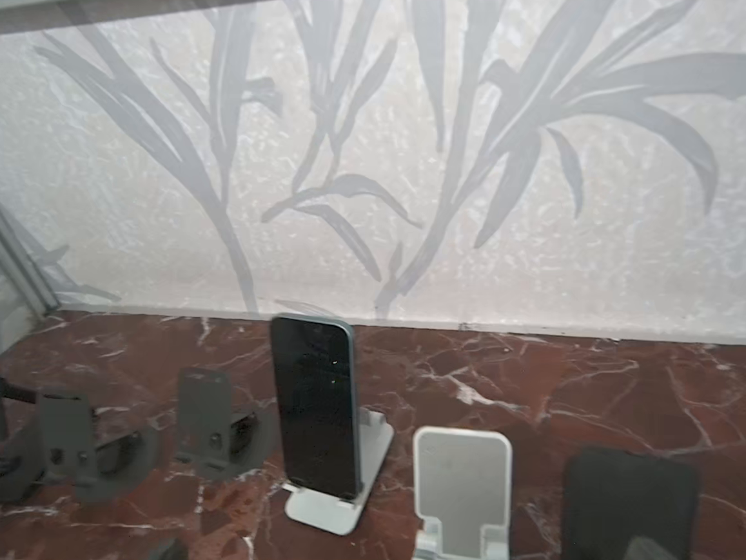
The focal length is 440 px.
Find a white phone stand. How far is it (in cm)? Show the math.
Position in the image: (461, 460)
Endpoints: (419, 517), (508, 519)
Apparent size = sqrt((508 - 419)^2 + (519 - 517)^2) = 89 px
True size: about 6.3 cm
Distance = focal length * true size / apparent size = 440 * 6.3 / 89 = 31.1 cm
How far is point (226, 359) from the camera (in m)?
0.56
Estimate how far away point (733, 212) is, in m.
0.45
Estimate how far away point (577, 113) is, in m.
0.43
